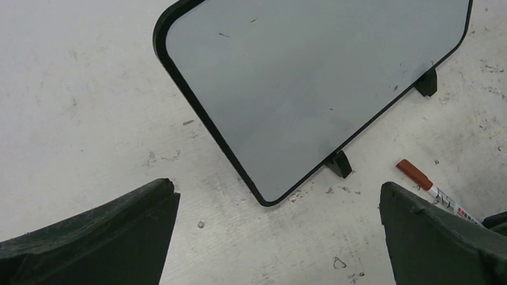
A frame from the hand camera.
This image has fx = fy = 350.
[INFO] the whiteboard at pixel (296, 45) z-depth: 24 centimeters
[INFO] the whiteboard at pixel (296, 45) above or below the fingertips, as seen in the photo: above
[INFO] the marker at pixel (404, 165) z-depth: 37 centimeters
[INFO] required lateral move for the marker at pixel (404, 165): right
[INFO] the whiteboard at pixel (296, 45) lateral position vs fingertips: right 1 centimeter
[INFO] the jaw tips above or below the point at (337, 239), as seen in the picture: above
